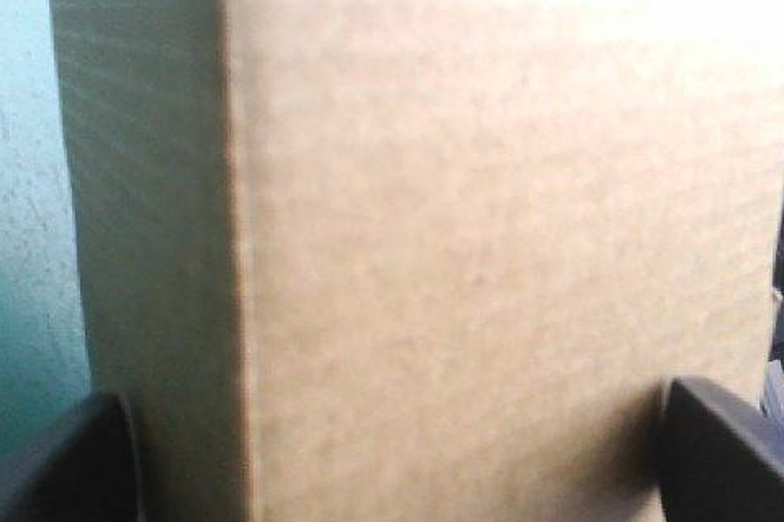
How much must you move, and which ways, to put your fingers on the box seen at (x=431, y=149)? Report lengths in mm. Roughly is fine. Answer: 3 mm to the right, then 50 mm up, then 19 mm back.
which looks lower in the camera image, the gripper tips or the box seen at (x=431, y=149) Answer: The gripper tips.
